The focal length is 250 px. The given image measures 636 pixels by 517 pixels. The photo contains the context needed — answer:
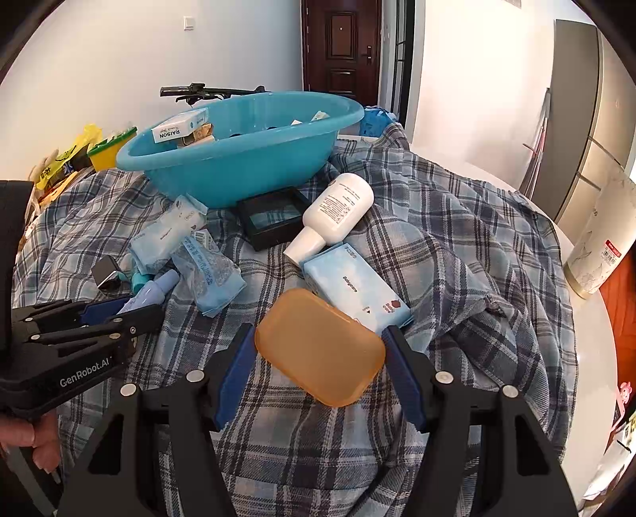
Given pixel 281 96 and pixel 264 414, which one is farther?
pixel 281 96

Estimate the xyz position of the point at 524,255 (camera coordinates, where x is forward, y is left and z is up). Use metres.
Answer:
(0.209, -0.243, 0.013)

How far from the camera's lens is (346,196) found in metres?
0.19

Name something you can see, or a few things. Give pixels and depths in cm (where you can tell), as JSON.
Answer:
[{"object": "orange soap case", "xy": [320, 346], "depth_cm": 10.2}, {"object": "Babycare box", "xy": [353, 288], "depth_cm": 16.1}, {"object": "white roll", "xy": [600, 238]}]

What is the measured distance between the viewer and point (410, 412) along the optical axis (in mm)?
71

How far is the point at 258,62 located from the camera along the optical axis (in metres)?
1.60

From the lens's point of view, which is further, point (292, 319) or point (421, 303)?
point (421, 303)

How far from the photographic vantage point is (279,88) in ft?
7.40

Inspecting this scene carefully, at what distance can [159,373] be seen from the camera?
134mm

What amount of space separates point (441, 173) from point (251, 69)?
6.870 ft

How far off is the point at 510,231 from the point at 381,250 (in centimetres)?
19.9

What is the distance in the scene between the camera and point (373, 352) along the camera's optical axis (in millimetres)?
97

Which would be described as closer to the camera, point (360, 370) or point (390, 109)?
point (360, 370)

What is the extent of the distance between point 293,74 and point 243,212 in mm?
3495

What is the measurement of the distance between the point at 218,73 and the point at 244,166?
1.60m

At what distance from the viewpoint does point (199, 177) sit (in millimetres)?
202

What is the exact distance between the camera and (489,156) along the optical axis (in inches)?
48.33

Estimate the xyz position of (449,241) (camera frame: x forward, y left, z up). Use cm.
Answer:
(21.8, -13.1, 2.4)
